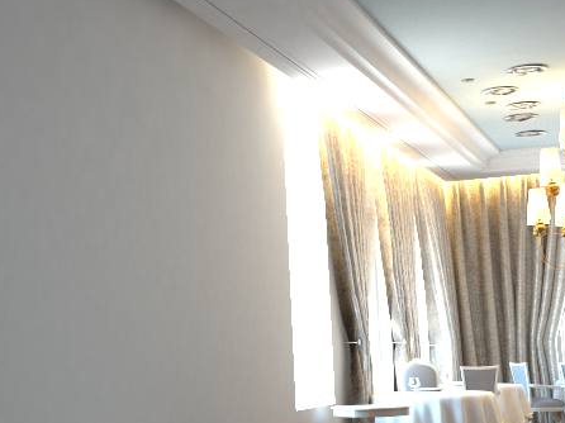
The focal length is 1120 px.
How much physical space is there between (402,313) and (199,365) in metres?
6.71

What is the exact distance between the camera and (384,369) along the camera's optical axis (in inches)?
604

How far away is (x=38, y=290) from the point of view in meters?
6.77

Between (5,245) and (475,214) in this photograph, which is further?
(475,214)

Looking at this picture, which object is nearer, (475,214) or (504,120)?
(504,120)

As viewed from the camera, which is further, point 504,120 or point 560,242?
point 560,242

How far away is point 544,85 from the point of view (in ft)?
44.0

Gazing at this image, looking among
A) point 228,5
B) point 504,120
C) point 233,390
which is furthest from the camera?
point 504,120

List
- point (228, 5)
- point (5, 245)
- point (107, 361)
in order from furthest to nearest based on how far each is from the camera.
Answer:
point (228, 5)
point (107, 361)
point (5, 245)

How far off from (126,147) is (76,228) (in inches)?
39.9

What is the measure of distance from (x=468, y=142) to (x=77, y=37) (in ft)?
31.5

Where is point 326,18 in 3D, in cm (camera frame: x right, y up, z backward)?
(37, 166, -974)

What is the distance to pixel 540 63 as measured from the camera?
12378mm

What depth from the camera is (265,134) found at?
11090mm

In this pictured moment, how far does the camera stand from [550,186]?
13271mm

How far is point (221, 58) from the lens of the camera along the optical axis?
10.1 m

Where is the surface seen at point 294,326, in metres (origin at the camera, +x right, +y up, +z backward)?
(0.13, -1.30, -12.82)

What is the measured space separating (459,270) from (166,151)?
10652 millimetres

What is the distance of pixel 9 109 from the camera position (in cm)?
662

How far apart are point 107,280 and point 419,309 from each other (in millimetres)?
10621

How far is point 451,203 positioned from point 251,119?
8737mm

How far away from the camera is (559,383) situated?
16874 millimetres

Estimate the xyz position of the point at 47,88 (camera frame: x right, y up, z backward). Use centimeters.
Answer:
(-150, 79, -708)
